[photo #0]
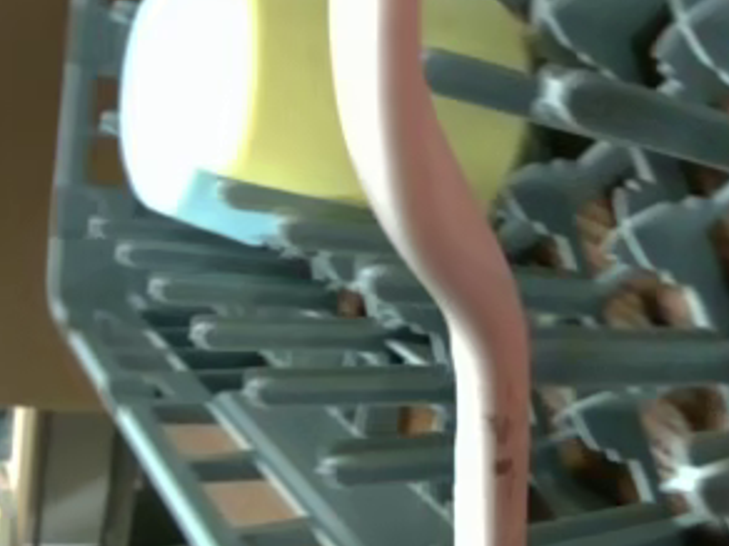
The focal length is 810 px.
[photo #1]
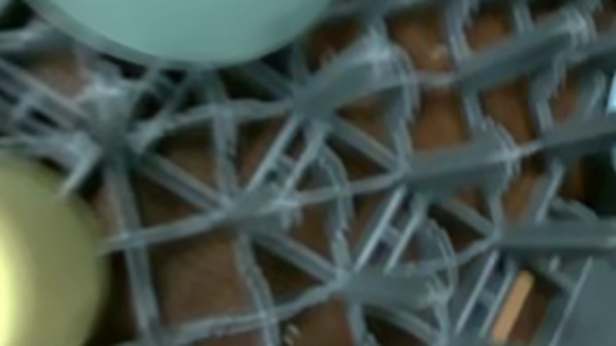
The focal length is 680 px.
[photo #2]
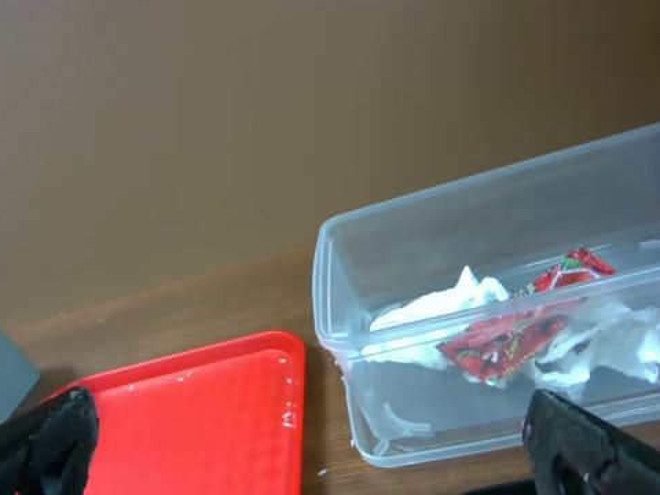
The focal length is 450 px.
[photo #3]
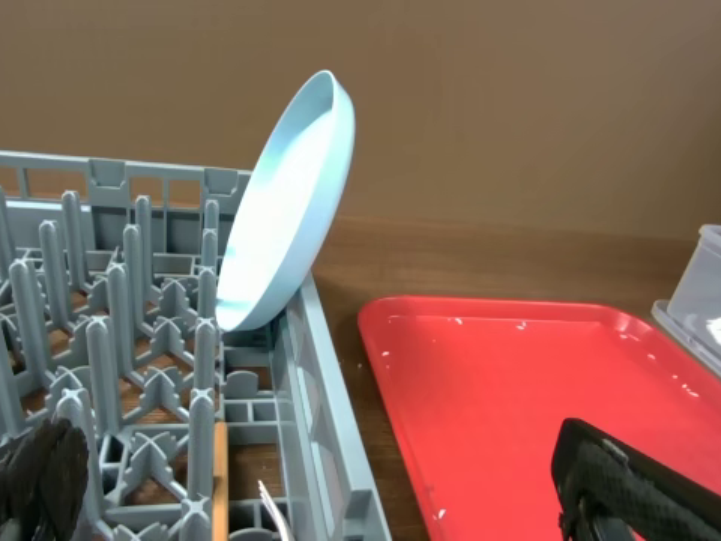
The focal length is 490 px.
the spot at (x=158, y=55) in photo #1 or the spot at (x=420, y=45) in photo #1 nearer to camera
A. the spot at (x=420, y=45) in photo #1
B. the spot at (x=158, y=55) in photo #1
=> B
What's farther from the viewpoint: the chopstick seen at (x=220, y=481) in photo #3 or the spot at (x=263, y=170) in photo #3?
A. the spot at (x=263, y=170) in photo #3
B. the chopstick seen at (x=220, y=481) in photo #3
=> A
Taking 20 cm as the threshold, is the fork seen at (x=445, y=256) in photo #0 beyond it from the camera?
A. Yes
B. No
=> B
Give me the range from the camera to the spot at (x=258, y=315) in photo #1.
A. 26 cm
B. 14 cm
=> A
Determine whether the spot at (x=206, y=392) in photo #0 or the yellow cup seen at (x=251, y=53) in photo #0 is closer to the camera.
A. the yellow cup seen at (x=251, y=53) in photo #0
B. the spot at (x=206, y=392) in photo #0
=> A
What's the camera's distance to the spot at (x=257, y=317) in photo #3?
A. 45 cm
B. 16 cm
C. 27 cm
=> C
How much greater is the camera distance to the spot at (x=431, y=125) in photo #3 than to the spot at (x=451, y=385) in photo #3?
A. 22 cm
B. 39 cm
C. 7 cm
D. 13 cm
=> A
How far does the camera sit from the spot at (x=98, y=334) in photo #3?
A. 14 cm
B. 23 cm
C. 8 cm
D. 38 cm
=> B
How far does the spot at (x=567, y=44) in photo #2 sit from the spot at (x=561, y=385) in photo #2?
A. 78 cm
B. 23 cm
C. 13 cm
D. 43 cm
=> D
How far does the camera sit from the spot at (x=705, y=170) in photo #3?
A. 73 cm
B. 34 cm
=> A
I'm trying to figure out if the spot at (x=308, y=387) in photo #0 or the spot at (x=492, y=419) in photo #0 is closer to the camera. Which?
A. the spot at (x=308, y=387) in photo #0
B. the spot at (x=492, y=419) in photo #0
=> B
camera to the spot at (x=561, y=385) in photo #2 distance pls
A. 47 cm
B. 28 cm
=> B
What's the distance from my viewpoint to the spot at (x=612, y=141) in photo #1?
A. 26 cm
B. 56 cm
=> A
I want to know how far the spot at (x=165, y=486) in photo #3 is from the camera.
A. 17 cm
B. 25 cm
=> B
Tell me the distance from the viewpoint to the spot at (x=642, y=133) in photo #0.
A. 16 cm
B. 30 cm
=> A
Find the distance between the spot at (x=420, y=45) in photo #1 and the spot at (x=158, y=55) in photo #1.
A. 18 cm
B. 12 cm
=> B
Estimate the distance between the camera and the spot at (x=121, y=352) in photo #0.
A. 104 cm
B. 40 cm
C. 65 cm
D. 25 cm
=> B
